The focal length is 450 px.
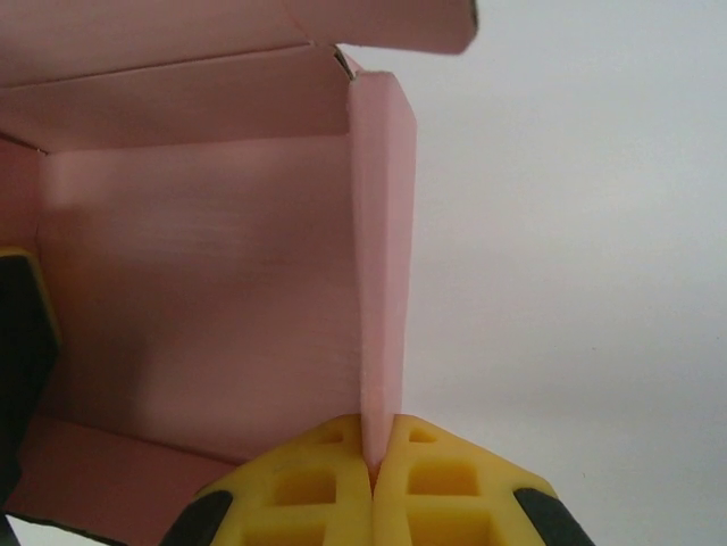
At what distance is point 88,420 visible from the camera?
16.6 cm

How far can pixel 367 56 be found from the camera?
33.5cm

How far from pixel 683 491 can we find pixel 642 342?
63 mm

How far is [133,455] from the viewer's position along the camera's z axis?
0.510ft

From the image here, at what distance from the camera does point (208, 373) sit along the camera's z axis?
5.57 inches

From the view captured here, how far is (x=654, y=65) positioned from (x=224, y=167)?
0.285 metres

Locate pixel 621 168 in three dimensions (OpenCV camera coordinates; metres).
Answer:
(0.146, -0.059, 0.250)

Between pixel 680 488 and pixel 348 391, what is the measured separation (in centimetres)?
15.3

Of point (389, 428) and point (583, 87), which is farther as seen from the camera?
point (583, 87)

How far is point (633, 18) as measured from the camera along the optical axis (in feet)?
0.982

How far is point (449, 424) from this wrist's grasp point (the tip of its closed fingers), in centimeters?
12.6

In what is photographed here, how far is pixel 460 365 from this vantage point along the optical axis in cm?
22.0

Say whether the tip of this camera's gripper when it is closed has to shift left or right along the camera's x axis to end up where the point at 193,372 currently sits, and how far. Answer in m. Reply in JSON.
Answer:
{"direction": "left", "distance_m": 0.057}

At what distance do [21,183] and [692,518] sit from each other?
0.281 meters

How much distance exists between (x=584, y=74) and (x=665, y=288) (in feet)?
0.503

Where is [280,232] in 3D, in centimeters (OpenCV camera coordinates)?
(-2.5, -1.2, 13.2)

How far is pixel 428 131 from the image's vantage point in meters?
0.290

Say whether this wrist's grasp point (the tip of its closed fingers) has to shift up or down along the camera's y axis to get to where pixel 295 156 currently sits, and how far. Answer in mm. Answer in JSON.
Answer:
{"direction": "up", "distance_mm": 70}

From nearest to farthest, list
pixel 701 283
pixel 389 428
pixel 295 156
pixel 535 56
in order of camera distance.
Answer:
pixel 389 428 → pixel 295 156 → pixel 701 283 → pixel 535 56

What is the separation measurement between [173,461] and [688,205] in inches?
10.66

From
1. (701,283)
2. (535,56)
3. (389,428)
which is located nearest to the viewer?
(389,428)

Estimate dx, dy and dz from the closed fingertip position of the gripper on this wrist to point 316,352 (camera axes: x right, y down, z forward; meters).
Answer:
(-0.016, -0.012, 0.038)

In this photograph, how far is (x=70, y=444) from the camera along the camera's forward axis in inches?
6.29

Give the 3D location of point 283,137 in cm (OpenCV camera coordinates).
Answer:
(-2.4, -4.0, 13.1)

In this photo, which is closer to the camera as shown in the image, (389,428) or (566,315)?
(389,428)

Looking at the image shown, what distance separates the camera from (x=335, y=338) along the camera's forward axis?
0.130 m

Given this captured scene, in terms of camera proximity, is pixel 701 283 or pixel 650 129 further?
pixel 650 129
